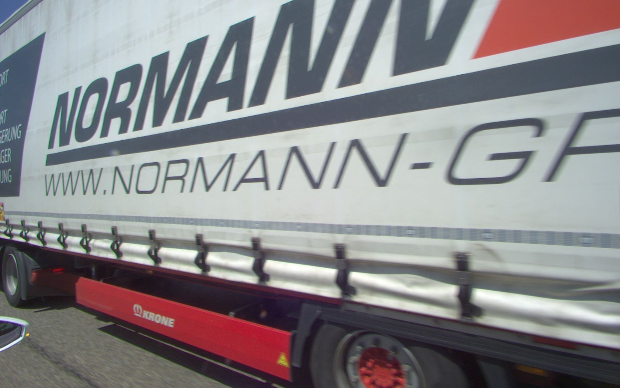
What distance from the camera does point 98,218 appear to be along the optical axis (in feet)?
10.3

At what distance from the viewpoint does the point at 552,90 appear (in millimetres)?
1080

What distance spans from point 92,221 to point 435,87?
10.9 ft

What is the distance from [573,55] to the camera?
1048 millimetres

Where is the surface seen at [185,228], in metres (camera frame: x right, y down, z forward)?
(-0.92, 0.20, 2.32)

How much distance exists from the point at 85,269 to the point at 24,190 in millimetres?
1215

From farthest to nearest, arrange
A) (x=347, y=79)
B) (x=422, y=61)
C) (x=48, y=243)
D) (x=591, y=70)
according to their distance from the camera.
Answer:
(x=48, y=243) → (x=347, y=79) → (x=422, y=61) → (x=591, y=70)

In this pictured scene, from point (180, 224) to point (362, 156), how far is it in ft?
4.86

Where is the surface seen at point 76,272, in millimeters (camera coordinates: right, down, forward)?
(-3152, 930, 4262)

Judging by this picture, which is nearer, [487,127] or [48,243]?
[487,127]

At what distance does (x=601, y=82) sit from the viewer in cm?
101

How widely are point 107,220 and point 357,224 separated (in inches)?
101

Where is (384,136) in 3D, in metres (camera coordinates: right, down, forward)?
(0.34, -0.28, 1.46)

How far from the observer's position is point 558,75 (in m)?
1.07

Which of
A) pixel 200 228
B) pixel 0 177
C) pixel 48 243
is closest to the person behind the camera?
pixel 200 228

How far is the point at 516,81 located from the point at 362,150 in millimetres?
674

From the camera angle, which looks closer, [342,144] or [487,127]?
[487,127]

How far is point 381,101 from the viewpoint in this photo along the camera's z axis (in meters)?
1.47

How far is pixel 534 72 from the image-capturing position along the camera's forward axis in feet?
3.59

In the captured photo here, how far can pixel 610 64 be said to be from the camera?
101cm

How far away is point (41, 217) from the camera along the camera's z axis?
3.85m

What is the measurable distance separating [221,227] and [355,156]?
1049 mm

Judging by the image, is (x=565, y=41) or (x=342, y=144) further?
(x=342, y=144)
